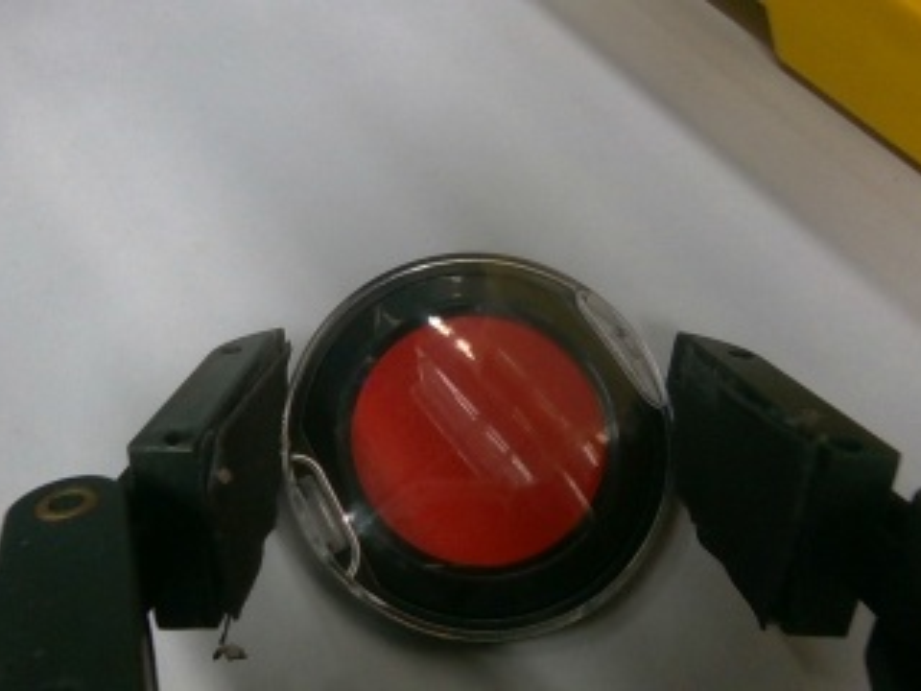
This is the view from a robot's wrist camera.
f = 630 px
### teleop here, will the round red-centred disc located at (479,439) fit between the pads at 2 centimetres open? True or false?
False.

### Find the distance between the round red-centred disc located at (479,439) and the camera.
8.4 centimetres.

